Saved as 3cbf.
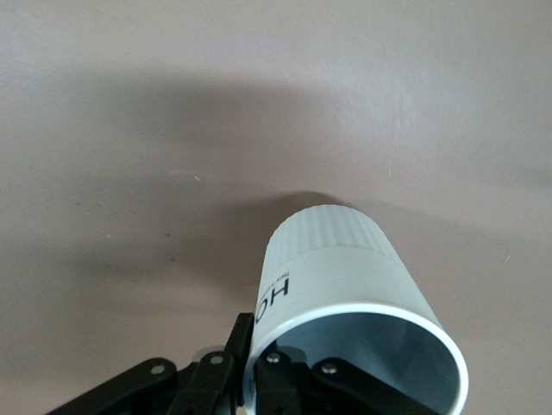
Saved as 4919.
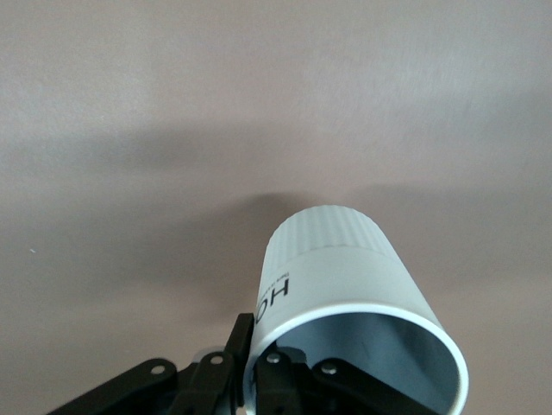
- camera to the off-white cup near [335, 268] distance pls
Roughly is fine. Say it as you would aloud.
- five inches
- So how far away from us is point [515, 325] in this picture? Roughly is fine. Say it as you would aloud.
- twelve inches
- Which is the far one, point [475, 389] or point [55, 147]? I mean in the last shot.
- point [475, 389]
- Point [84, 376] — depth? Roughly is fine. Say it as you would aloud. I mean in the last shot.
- thirteen inches
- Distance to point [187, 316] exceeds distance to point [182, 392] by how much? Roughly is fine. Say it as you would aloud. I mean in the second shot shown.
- eight inches
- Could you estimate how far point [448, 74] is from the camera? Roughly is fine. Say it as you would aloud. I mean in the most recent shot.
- ten inches
